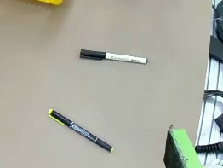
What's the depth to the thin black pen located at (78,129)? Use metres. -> 0.546 metres.
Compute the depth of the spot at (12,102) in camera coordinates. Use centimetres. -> 54.4 centimetres.
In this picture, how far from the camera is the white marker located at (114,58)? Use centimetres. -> 61.4 centimetres.
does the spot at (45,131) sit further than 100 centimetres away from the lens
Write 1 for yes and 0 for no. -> 0
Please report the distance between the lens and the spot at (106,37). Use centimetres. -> 63.4 centimetres.
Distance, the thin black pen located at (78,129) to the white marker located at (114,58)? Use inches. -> 6.3 inches.
